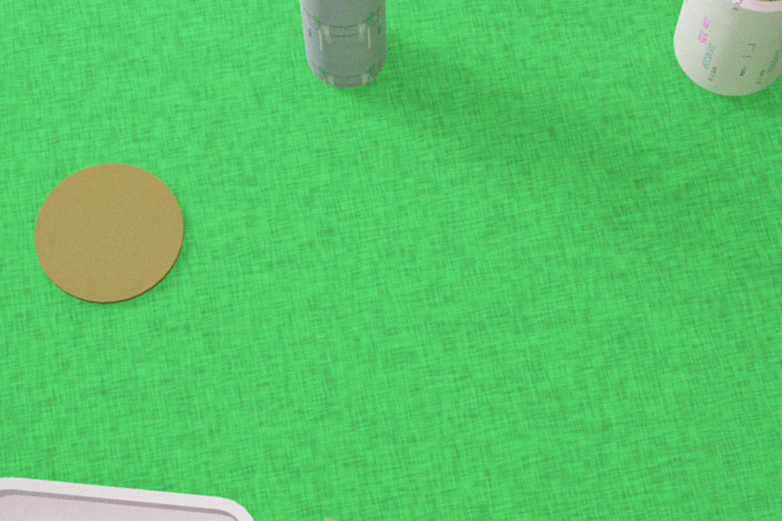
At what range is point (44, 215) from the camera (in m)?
1.11

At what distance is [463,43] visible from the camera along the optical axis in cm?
115.4

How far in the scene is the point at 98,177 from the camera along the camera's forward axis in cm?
111.8

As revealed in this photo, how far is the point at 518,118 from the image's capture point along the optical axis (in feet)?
3.72

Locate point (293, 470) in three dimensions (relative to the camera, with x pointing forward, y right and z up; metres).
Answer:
(1.053, -0.059, -0.126)

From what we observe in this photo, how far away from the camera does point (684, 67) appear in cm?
113.5

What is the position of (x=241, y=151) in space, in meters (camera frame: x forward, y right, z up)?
(1.128, -0.097, 0.070)

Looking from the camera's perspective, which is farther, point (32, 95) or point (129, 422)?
point (32, 95)

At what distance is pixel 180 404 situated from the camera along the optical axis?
106.9cm

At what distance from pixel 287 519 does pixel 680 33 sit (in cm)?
39.7

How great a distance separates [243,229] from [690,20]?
310mm

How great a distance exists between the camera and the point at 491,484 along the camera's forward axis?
104.9 centimetres

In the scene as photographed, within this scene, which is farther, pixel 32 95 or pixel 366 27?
pixel 32 95

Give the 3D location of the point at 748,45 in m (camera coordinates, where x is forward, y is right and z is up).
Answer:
(1.068, 0.218, 0.131)

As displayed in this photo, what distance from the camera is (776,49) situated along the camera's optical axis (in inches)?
42.48

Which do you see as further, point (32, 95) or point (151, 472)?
point (32, 95)

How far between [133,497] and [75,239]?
0.579 ft

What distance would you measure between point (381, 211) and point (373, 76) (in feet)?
0.30

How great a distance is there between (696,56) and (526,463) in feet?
0.92

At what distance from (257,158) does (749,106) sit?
0.32 m

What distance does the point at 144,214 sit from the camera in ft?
3.64
